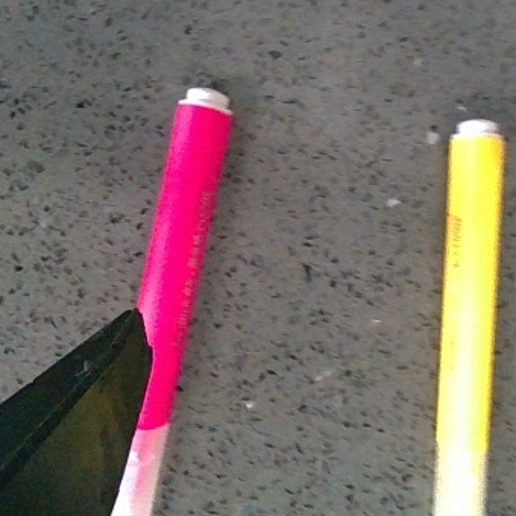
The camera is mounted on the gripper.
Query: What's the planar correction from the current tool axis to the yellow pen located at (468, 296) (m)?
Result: 0.030 m to the right / 0.044 m down
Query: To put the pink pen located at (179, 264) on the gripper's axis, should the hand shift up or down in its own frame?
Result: Down
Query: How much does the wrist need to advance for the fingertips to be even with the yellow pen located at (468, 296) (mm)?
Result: Approximately 63 mm
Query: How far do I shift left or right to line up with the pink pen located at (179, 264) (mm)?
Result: 53 mm to the left
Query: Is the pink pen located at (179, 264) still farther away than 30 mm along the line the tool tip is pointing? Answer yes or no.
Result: Yes
